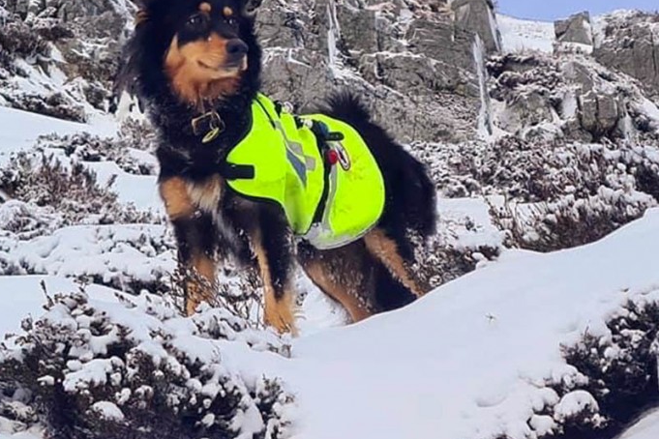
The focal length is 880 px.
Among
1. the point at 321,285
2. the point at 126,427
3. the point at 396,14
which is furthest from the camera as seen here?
the point at 396,14

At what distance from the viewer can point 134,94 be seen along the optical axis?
4396 millimetres

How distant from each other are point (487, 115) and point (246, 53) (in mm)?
16350

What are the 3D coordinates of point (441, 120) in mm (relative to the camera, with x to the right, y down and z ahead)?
(2488, -2198, 19325)

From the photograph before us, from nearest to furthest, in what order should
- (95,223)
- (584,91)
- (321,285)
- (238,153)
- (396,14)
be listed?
1. (238,153)
2. (321,285)
3. (95,223)
4. (584,91)
5. (396,14)

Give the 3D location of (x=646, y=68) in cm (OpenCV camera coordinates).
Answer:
(851, -406, 2324)

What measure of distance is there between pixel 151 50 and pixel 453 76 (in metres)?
17.0

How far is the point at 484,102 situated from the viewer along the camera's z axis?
20271 millimetres

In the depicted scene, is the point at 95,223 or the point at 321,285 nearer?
the point at 321,285

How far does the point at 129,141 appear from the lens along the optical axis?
13433 mm

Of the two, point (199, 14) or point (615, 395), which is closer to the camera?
point (615, 395)

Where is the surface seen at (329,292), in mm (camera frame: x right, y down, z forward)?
(1, 427, 5170)

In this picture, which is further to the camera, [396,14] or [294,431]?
[396,14]

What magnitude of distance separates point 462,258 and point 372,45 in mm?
16745

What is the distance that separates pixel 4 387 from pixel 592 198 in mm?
4020

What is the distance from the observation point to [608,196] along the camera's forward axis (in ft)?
18.1

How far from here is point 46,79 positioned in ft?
64.5

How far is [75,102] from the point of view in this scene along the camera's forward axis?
18280mm

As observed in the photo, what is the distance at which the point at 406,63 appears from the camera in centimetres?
2083

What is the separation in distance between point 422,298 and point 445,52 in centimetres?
1791

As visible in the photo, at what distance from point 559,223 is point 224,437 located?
3470 millimetres

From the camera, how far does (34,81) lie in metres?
19.1

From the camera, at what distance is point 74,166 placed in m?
10.4
